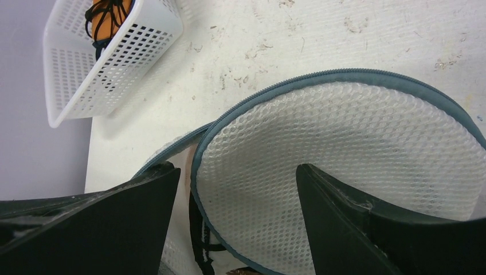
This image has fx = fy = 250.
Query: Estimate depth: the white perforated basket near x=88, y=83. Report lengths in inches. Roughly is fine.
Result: About 15 inches
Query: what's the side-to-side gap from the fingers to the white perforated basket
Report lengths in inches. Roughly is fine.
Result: 9 inches to the left
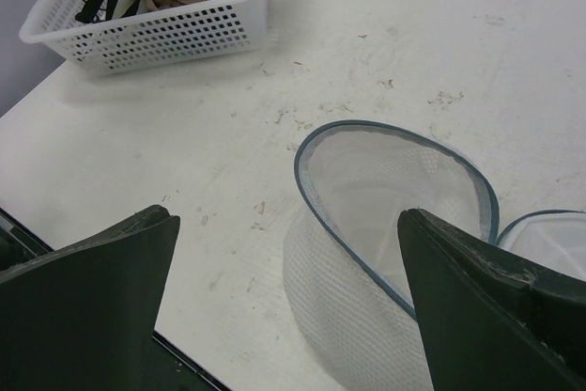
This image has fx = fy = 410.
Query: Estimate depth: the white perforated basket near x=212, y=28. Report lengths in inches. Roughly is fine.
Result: About 20 inches
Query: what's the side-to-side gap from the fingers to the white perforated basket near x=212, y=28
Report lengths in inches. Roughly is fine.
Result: 4 inches to the left
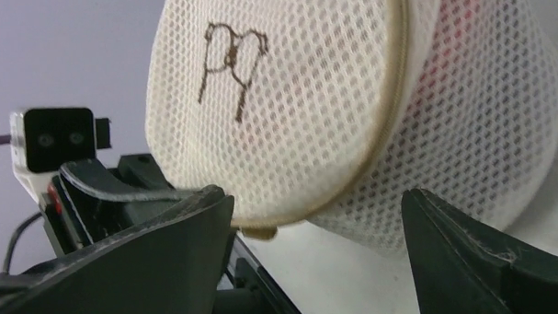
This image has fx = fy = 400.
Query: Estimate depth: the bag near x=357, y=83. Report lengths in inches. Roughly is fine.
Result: About 5 inches
